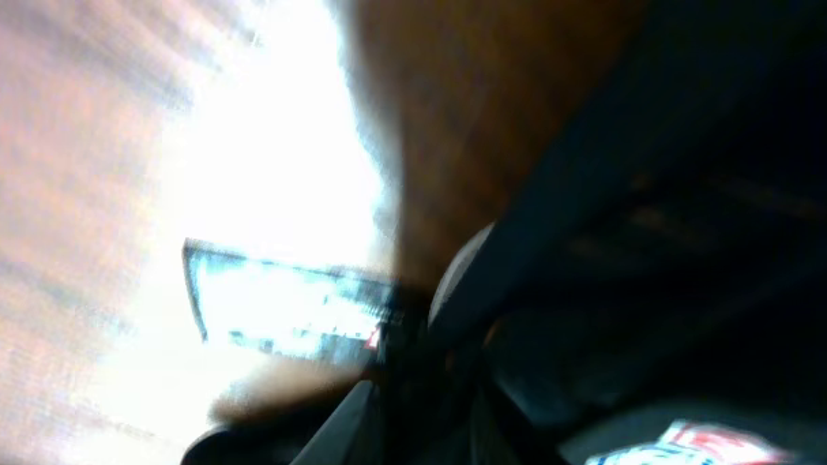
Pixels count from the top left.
Expressed in the hand's own frame, the displacement to the red-and-white logo @ <730, 445> is 6.7 cm right, 0.8 cm down and 0.4 cm back.
